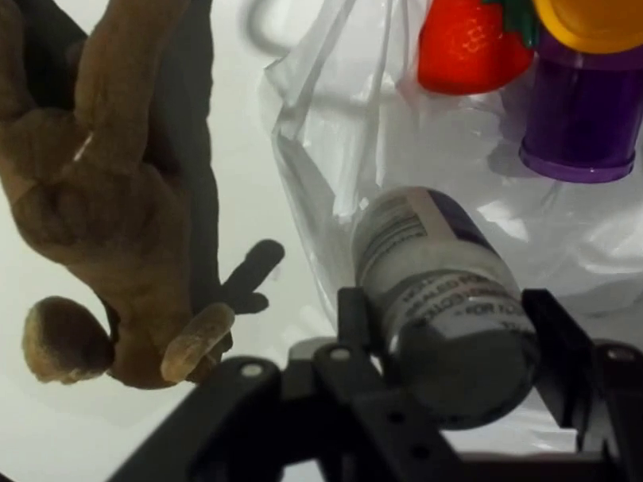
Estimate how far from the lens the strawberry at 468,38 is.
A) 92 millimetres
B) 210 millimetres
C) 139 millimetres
B)
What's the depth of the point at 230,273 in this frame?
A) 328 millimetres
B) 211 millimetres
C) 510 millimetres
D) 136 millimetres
A)
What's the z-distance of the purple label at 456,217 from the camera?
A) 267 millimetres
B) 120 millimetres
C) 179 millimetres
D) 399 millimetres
C)
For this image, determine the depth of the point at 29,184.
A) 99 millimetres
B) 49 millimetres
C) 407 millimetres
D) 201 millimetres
D)
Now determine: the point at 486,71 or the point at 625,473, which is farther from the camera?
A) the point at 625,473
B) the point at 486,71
B)
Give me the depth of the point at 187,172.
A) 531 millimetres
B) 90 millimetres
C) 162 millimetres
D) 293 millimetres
D)
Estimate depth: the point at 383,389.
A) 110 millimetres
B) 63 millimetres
A)
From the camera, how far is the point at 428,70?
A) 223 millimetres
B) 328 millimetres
A)
